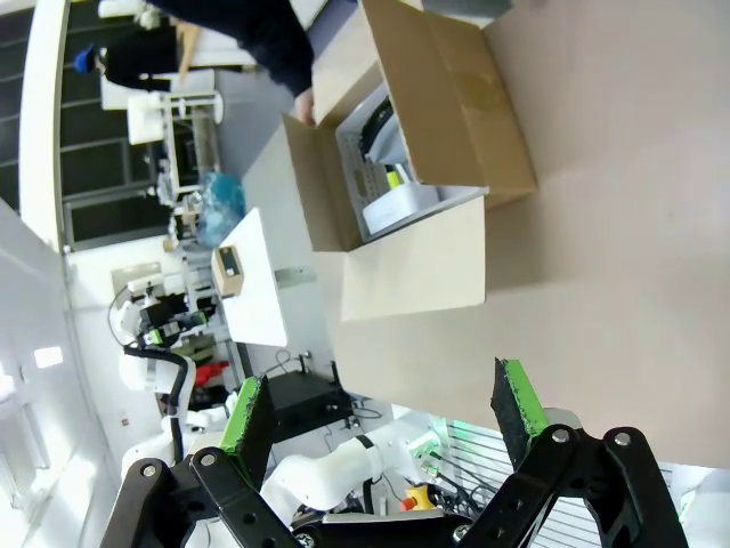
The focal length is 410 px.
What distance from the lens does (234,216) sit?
3.814 meters

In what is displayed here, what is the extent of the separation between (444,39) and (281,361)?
3797 mm

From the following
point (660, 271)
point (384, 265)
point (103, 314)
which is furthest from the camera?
point (103, 314)

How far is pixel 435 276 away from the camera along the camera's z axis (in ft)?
1.759

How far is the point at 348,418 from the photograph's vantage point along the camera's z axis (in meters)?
3.012

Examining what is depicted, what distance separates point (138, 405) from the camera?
178.31 inches

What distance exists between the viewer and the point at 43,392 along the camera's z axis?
2.926 m

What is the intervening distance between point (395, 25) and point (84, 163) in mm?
5467

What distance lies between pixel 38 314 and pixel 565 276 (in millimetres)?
4507

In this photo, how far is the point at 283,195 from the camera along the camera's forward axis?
3207mm

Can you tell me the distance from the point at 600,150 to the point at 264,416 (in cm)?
44.6

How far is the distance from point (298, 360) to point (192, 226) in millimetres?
1744

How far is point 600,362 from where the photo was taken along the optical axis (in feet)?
1.480

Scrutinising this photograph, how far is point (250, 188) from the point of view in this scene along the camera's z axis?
3.860 meters

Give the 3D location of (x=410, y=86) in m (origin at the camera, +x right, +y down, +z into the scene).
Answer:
(0.047, -0.211, 0.409)

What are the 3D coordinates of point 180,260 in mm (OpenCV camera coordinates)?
(-2318, -276, 4843)

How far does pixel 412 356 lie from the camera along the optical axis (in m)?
0.805

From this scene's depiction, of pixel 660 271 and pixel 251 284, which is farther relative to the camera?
pixel 251 284

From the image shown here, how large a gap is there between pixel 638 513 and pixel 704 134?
402 mm

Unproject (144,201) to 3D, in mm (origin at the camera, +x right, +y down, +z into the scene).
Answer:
(-2835, -1041, 4723)

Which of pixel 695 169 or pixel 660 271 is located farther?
pixel 660 271

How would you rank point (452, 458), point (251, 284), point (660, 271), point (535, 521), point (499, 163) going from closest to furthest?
point (535, 521), point (660, 271), point (499, 163), point (452, 458), point (251, 284)

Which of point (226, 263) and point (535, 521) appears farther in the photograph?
point (226, 263)
